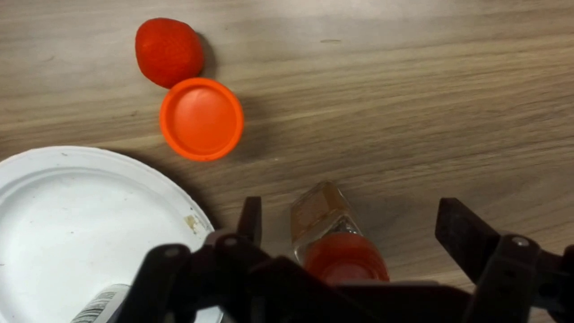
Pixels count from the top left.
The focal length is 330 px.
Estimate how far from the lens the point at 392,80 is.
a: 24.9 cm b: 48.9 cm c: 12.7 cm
a
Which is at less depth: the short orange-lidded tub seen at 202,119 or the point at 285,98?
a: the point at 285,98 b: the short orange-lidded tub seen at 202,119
b
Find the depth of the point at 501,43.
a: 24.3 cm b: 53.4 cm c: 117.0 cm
a
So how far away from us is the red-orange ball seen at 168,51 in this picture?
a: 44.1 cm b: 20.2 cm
b
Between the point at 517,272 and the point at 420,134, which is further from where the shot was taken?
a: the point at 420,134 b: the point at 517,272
a
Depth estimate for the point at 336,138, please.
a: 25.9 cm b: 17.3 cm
a
